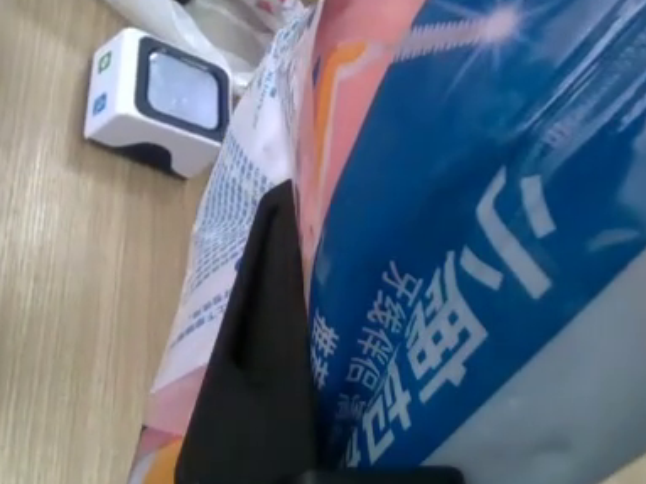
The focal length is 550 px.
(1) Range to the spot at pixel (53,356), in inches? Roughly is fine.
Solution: 14 inches.
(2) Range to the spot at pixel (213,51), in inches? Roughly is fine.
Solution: 21 inches.
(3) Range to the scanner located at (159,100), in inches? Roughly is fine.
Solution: 17 inches.
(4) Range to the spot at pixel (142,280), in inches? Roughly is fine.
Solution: 17 inches.
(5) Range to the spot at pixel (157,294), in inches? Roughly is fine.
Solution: 18 inches.
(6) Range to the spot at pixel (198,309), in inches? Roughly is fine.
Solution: 5 inches.
